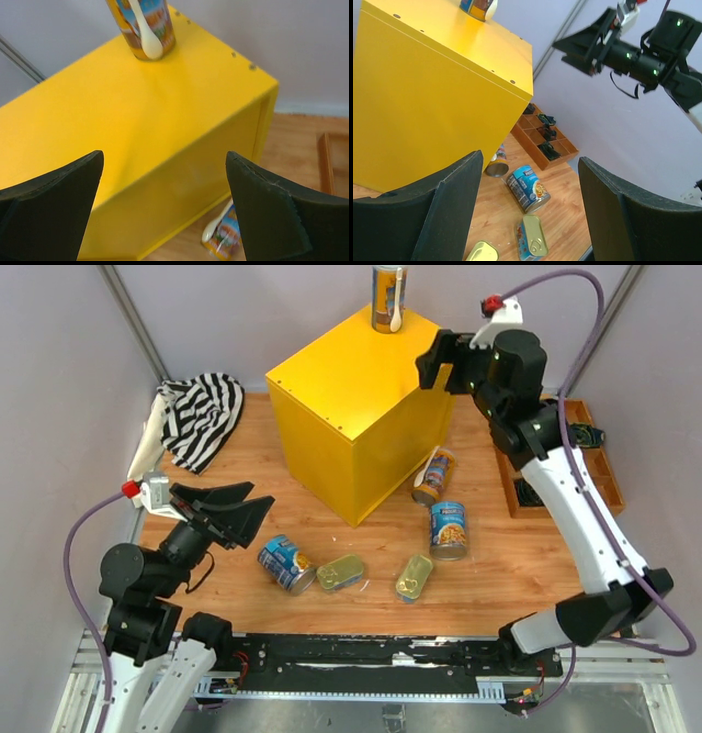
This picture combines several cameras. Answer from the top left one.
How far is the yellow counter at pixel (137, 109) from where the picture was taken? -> 25.6 centimetres
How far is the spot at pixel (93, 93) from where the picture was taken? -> 28.9 centimetres
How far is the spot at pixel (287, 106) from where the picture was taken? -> 58.6 centimetres
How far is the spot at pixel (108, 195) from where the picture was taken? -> 20.8 centimetres
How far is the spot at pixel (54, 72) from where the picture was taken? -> 77.9 centimetres
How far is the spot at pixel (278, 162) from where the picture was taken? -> 51.9 centimetres
